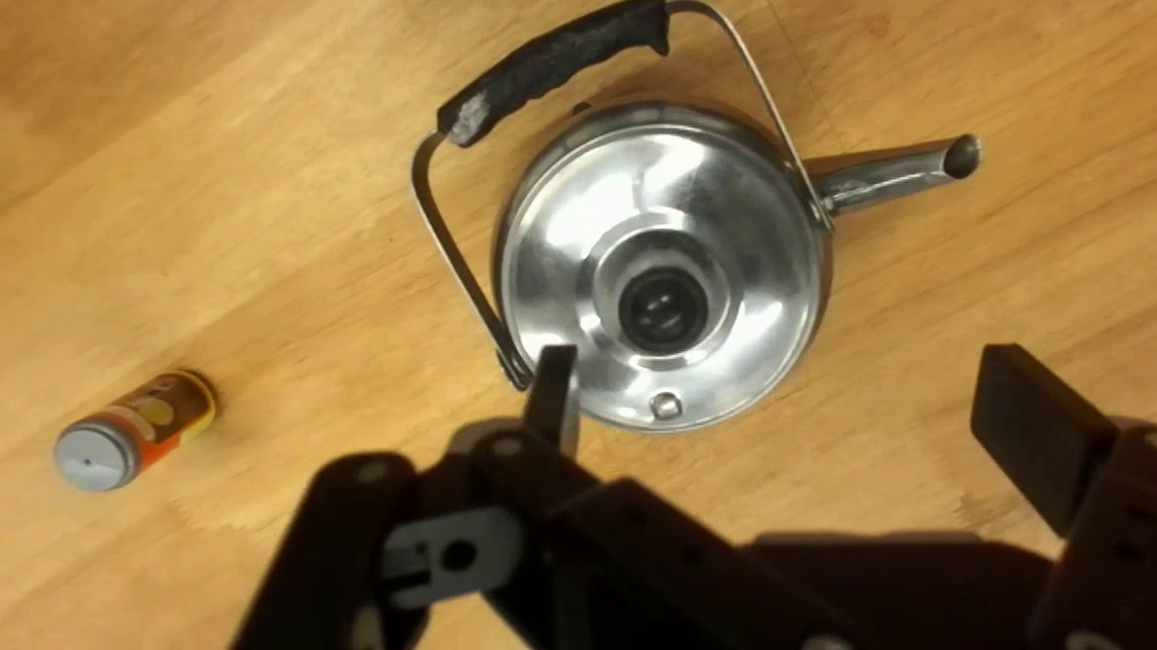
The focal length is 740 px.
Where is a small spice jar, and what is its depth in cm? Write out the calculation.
Location: (142, 428)
Endpoints: (118, 399), (153, 463)
Apparent size = sqrt((153 - 118)^2 + (463 - 399)^2) = 73 px
Physical size ≈ 2.7 cm
Distance = focal length * physical size / apparent size = 740 * 2.7 / 73 = 27.4 cm
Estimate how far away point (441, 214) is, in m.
0.29
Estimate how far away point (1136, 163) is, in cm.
28.7
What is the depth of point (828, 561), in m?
0.09
